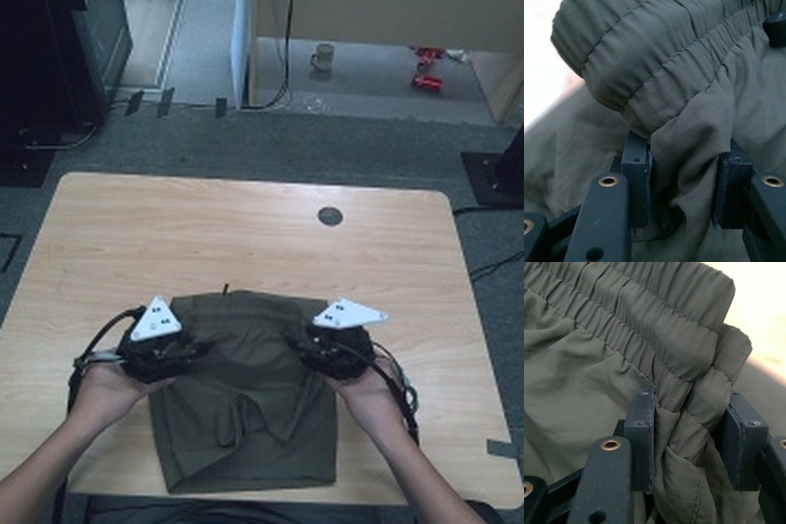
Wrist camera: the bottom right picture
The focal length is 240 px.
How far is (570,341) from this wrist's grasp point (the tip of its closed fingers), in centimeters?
6.2

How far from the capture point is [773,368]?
20.8 cm

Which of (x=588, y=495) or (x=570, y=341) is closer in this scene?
(x=588, y=495)

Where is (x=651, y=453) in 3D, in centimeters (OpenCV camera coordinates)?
(-0.1, 1.9, 7.4)

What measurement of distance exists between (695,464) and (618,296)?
0.074 m

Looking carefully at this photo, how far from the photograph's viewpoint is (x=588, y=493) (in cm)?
5.2

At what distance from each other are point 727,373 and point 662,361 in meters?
0.024

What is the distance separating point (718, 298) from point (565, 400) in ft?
0.271

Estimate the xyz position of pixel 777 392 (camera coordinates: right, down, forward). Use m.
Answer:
(0.095, 0.000, 0.178)

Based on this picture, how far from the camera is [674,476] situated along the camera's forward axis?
3.31 inches

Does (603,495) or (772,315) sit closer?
(603,495)

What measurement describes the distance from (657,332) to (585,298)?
0.047 metres

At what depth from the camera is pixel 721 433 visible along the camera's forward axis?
0.282 feet

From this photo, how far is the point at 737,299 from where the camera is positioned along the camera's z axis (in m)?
0.276

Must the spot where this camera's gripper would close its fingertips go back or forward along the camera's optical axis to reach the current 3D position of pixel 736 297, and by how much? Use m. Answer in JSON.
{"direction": "forward", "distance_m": 0.167}

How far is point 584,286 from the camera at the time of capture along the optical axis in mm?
110

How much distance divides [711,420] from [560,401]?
7.4cm

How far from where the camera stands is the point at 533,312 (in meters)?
0.120

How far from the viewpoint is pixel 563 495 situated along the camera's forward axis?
0.208ft

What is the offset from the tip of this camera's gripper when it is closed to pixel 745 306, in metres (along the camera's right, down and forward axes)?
(0.089, -0.106, 0.155)

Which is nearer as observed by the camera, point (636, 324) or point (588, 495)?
point (588, 495)

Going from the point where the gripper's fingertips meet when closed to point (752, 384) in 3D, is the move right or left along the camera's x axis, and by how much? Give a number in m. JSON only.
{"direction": "right", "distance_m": 0.063}

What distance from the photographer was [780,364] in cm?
21.1

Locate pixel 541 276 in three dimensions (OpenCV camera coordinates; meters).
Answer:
(-0.055, -0.056, 0.116)

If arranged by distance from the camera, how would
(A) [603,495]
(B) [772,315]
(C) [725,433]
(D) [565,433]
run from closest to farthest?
(A) [603,495]
(C) [725,433]
(D) [565,433]
(B) [772,315]

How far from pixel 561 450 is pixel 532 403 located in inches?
1.10

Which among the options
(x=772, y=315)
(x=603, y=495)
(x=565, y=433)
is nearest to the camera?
(x=603, y=495)
